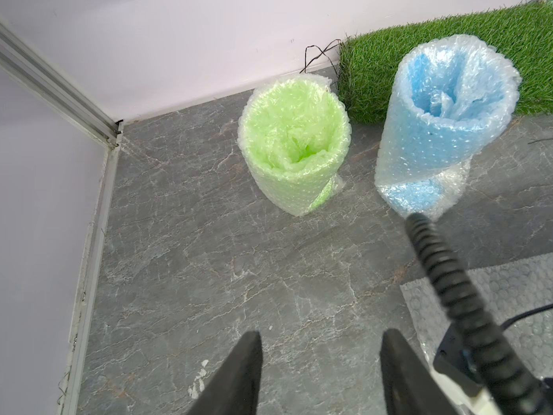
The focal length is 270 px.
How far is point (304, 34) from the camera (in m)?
0.47
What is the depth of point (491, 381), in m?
0.07
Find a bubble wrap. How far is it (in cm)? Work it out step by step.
Position in the image: (455, 95)
Edge pixels: (391, 94), (478, 151)
Size in the image = √((478 − 391)² + (151 − 94)²) = 104 px
Physical size ≈ 8.2 cm
Depth = focal length × physical size / size in the image = 270 × 8.2 / 104 = 21.3 cm
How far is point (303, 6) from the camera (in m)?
0.44
